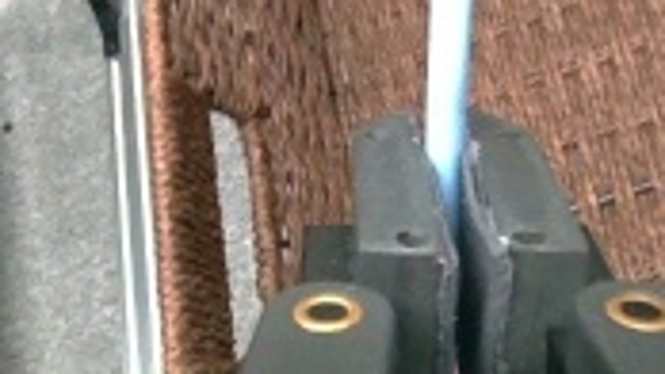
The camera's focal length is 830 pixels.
how far the point at x=410, y=97 from the point at x=32, y=150
A) 246 cm B) 112 cm
B

Depth to the point at x=32, y=150, please.
A) 217 cm B) 132 cm C) 80 cm
B

I'd like the distance from the camera to the point at x=32, y=131.
A) 133 cm B) 270 cm C) 65 cm D) 548 cm
A

Relative to the point at x=514, y=318, how far back does the point at x=410, y=97 sit?
A) 24 cm B) 34 cm
A

From where this photo was taken, how far away is the point at x=269, y=47?
A) 29 cm B) 19 cm
A

Need depth of the point at x=533, y=70 from the camera.
A) 14 cm B) 64 cm C) 30 cm D) 137 cm
C

Looking at this photo, what's the depth of the point at x=582, y=368?
A) 12 cm B) 7 cm
B

